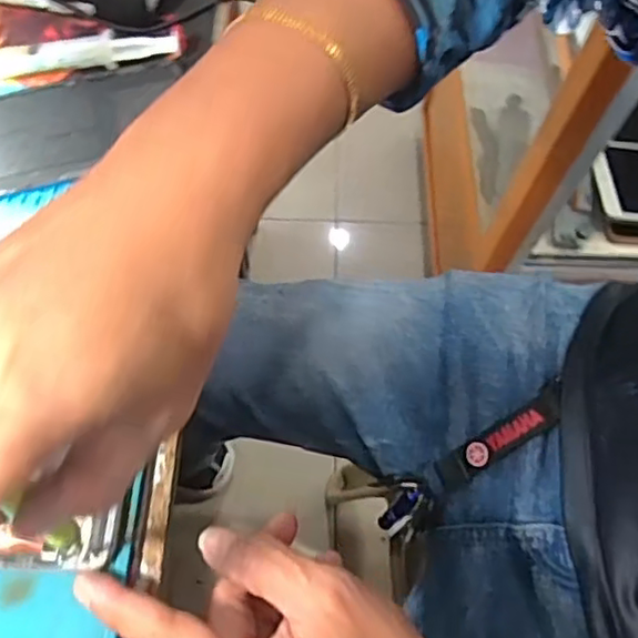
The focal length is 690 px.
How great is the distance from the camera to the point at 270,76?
221 mm

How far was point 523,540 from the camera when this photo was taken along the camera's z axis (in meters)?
0.46

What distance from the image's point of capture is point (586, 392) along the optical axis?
43.3 cm

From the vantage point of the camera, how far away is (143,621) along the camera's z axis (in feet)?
0.97

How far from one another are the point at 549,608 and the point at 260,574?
22.2 centimetres

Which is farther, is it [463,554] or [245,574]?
[463,554]

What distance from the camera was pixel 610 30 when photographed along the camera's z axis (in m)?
0.29

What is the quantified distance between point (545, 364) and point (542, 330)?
1.08 inches

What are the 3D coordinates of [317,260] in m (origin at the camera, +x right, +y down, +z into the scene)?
(-0.002, -0.113, 1.244)

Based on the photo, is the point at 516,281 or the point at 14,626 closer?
the point at 14,626

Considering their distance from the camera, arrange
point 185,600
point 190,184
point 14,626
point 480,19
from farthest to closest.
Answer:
point 185,600 → point 14,626 → point 480,19 → point 190,184

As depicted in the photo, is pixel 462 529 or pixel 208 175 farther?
pixel 462 529

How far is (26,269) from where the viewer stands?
18.9 centimetres

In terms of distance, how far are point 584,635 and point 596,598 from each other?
2.5cm

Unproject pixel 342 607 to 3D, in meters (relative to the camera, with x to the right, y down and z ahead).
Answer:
(0.009, 0.111, 0.299)

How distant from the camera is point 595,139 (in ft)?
1.88

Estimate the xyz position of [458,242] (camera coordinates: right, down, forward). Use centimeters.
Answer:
(24.6, -14.0, 120.5)

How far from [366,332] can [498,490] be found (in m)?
0.14

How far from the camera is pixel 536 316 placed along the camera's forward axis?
51.4cm

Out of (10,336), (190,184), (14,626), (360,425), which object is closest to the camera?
(10,336)

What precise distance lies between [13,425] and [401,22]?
19.2 cm

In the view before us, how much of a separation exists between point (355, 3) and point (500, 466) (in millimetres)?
340

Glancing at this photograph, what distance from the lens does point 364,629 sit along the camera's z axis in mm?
300
